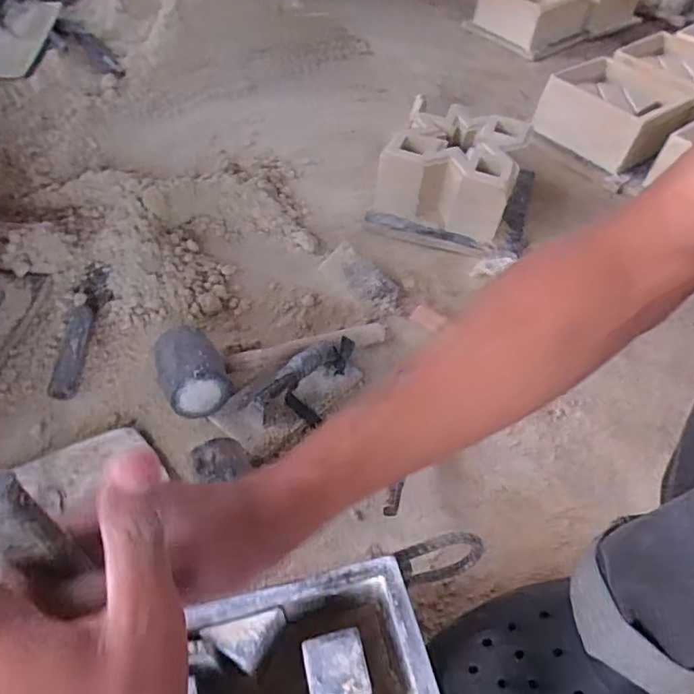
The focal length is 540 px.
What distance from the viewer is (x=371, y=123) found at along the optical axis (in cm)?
106.9

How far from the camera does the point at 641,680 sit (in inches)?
13.60

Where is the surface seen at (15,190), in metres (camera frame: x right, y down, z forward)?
(-0.502, -0.237, 0.813)

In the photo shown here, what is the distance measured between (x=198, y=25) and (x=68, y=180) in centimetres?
44.7

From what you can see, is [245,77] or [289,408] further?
[245,77]

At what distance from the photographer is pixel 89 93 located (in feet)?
3.324

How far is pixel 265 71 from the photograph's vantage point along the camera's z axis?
1154 mm

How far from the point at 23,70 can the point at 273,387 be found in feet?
3.160

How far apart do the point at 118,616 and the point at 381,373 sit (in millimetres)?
544

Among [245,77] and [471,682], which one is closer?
[471,682]

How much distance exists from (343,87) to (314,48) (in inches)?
7.24

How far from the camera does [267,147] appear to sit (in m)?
0.951

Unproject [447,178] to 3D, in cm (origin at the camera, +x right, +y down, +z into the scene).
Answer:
(15.3, -25.6, 81.6)

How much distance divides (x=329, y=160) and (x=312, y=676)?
2.768 ft

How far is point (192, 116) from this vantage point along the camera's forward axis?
106.3 centimetres

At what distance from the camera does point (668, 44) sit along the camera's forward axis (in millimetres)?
1244

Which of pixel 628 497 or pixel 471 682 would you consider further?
pixel 628 497

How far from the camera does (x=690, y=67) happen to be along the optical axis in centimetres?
118.7

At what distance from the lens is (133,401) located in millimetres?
617

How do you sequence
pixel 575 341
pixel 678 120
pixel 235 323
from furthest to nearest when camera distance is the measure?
pixel 678 120 > pixel 235 323 > pixel 575 341

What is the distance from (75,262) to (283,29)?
30.99 inches

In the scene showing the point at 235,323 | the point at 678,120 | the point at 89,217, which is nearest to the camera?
the point at 235,323

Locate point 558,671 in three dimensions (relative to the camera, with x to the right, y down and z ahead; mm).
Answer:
(156, 238, 396)
